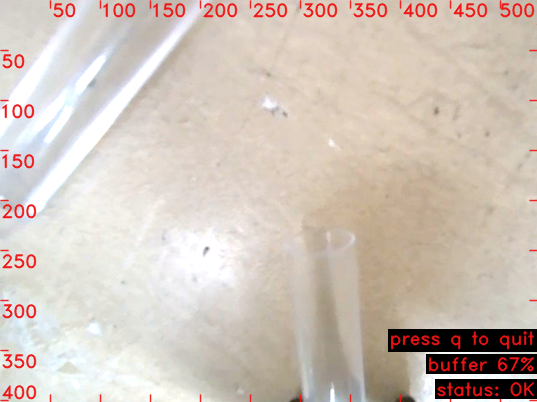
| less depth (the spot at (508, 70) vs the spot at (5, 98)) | The spot at (508, 70) |
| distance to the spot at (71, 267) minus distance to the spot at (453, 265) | 23 millimeters |
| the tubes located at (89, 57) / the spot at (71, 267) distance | 46 millimeters |
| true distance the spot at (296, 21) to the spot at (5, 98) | 63 millimeters |
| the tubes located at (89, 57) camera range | 85 millimeters |
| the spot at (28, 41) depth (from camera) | 87 millimeters |
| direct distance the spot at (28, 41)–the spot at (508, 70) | 97 millimeters |
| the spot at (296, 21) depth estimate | 73 millimeters |
